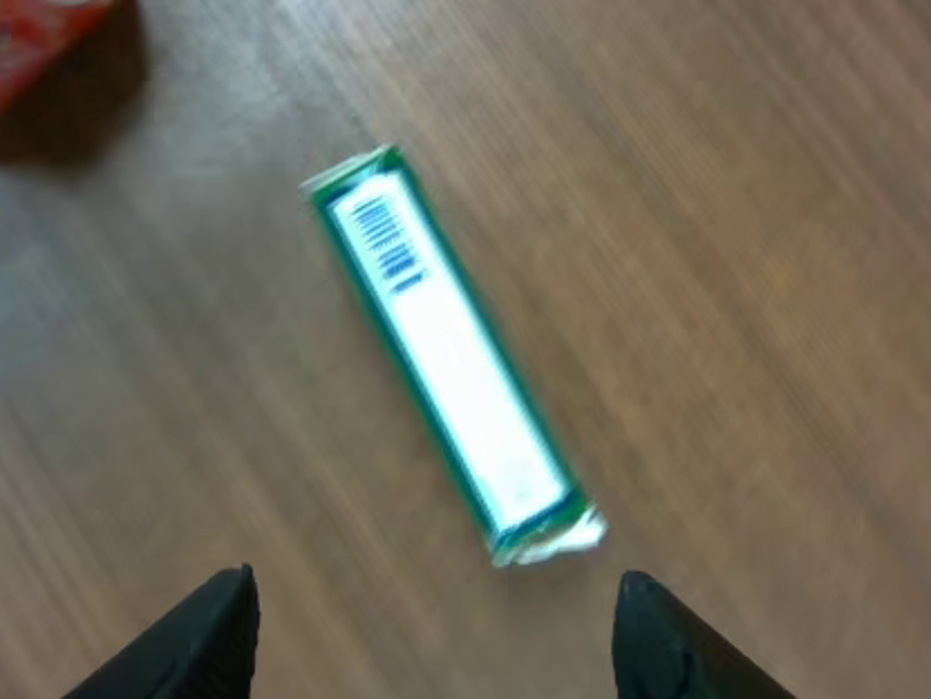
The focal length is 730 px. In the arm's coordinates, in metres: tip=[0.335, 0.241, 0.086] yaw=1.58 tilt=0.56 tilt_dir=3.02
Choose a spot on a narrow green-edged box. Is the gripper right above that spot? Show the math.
Narrow green-edged box: at (533, 509)
Spot straight below the gripper: (405, 516)
Offset right in the picture ≈ 0.027 m
Offset up in the picture ≈ 0.006 m
Picture right, in the arm's axes = (cos(yaw), sin(yaw)) = (cos(1.58), sin(1.58)) = (-0.009, 1.000)
Picture up, in the arm's axes = (-sin(yaw), cos(yaw)) = (-1.000, -0.009)
Move = offset right × picture right + offset up × picture up = 0.027 × (-0.009, 1.000) + 0.006 × (-1.000, -0.009) = (-0.006, 0.027) m
Target = tip + move = (0.335, 0.241) + (-0.006, 0.027) = (0.329, 0.268) m
Distance to move = √((-0.006)² + 0.027²) = 0.028 m
Lined up (within 0.02 m)? 0.028 ≥ 0.02, so no
